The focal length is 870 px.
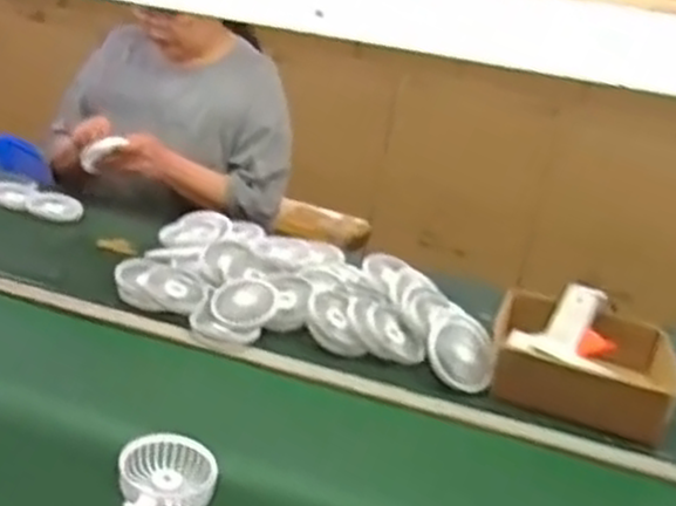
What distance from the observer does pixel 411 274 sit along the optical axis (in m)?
1.21

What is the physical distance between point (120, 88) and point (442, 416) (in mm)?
887

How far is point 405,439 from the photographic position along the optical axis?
1.00 m

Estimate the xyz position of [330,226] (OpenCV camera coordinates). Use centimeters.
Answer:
(-2.0, -6.3, 202.7)

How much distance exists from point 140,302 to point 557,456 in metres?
0.54

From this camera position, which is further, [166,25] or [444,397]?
[166,25]

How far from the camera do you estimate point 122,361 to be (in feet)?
3.31

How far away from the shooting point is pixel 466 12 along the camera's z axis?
1.650ft

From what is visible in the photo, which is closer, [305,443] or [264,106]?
[305,443]

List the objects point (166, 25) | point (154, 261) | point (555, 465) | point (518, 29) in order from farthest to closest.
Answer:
point (166, 25)
point (154, 261)
point (555, 465)
point (518, 29)

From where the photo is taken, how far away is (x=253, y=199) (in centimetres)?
154.6

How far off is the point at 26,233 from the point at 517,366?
2.531ft

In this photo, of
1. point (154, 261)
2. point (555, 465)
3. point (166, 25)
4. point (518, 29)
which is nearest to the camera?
point (518, 29)

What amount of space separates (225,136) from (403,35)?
3.465ft

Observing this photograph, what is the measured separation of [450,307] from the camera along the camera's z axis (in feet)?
3.94

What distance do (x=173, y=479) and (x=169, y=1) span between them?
1.529 ft

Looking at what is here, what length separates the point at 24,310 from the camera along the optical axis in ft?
3.35

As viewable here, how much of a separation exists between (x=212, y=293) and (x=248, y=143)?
46.1cm

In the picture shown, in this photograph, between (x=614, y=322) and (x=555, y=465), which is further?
(x=614, y=322)

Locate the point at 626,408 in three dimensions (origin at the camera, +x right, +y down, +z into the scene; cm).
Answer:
(31.5, 17.0, 104.2)

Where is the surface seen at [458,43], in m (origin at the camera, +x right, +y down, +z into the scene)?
(0.068, -0.120, 0.506)

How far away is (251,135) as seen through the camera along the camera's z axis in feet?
5.01

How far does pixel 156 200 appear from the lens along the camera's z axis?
1.55 metres
